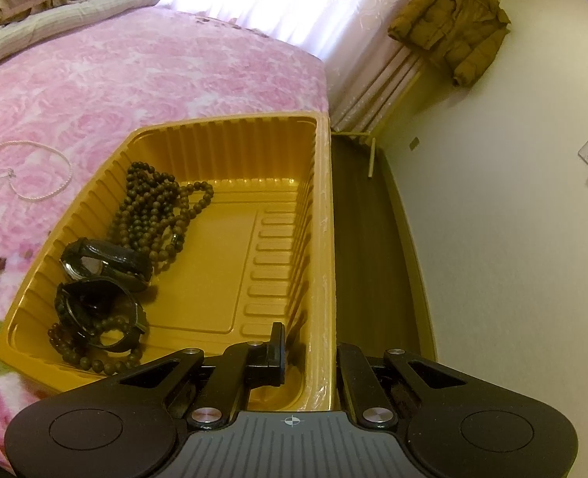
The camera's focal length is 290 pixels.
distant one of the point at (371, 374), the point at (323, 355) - the point at (323, 355)
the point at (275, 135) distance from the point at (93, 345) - 22.7 cm
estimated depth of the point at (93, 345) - 15.3 cm
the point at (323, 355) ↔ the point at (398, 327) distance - 119.8 cm
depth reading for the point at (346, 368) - 7.8 cm
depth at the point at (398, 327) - 115.7 cm
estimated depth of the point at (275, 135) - 25.6 cm
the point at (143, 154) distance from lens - 27.2 cm
